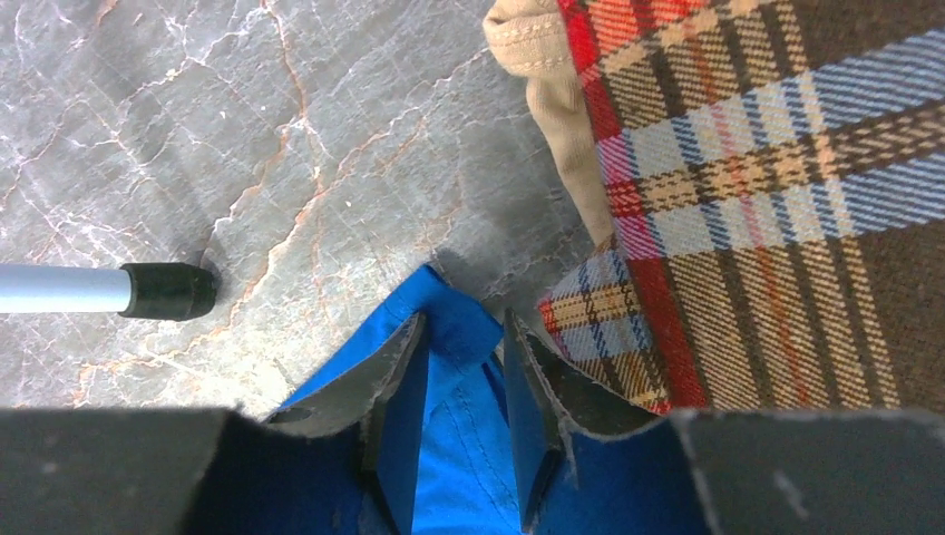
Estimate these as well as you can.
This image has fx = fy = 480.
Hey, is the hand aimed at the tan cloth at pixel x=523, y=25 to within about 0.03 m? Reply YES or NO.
NO
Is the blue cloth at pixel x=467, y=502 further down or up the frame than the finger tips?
Down
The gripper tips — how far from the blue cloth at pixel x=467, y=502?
Roughly 0.064 m
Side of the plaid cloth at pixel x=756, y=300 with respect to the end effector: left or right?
Right
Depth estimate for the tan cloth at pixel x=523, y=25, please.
Roughly 0.118 m
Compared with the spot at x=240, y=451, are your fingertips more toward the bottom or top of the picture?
Top
